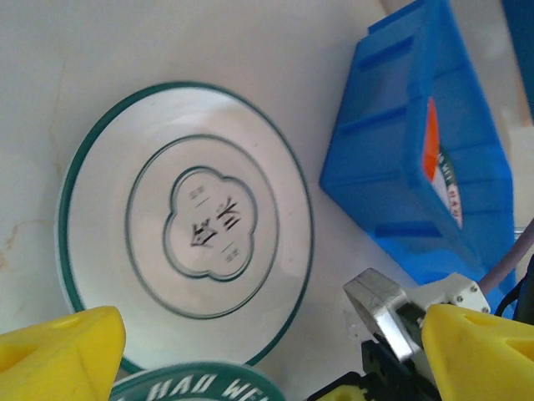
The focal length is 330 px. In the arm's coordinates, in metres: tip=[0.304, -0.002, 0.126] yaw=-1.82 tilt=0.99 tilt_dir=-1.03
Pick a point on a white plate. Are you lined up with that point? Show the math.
White plate: at (186, 230)
Spot straight below the gripper: (122, 297)
Error right in the image ≈ 0.037 m
Error up in the image ≈ 0.037 m
Image right, in the arm's axes = (cos(yaw), sin(yaw)) = (cos(-1.82), sin(-1.82)) = (-0.247, -0.969)
Image up, in the arm's axes = (-sin(yaw), cos(yaw)) = (0.969, -0.247)
Move = error right × image right + error up × image up = 0.037 × (-0.247, -0.969) + 0.037 × (0.969, -0.247) = (0.027, -0.045) m
Goal = tip + move = (0.304, -0.002) + (0.027, -0.045) = (0.331, -0.047) m
Distance to move = √(0.027² + (-0.045)²) = 0.052 m
Lined up (within 0.02 m)? 0.052 ≥ 0.02, so no
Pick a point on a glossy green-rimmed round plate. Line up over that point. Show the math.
Glossy green-rimmed round plate: at (204, 380)
Spot straight below the gripper: (122, 297)
Error right in the image ≈ 0.023 m
Error up in the image ≈ -0.035 m
Image right, in the arm's axes = (cos(yaw), sin(yaw)) = (cos(-1.82), sin(-1.82)) = (-0.247, -0.969)
Image up, in the arm's axes = (-sin(yaw), cos(yaw)) = (0.969, -0.247)
Move = error right × image right + error up × image up = 0.023 × (-0.247, -0.969) + (-0.035) × (0.969, -0.247) = (-0.040, -0.014) m
Goal = tip + move = (0.304, -0.002) + (-0.040, -0.014) = (0.264, -0.016) m
Distance to move = √((-0.040)² + (-0.014)²) = 0.042 m
Lined up before the move (within 0.02 m)? 0.042 ≥ 0.02, so no
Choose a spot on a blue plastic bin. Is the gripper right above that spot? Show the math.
Blue plastic bin: at (412, 58)
Spot straight below the gripper: (122, 297)
Error right in the image ≈ 0.200 m
Error up in the image ≈ 0.189 m
Image right, in the arm's axes = (cos(yaw), sin(yaw)) = (cos(-1.82), sin(-1.82)) = (-0.247, -0.969)
Image up, in the arm's axes = (-sin(yaw), cos(yaw)) = (0.969, -0.247)
Move = error right × image right + error up × image up = 0.200 × (-0.247, -0.969) + 0.189 × (0.969, -0.247) = (0.134, -0.240) m
Goal = tip + move = (0.304, -0.002) + (0.134, -0.240) = (0.438, -0.242) m
Distance to move = √(0.134² + (-0.240)²) = 0.275 m
Lined up (within 0.02 m)? 0.275 ≥ 0.02, so no
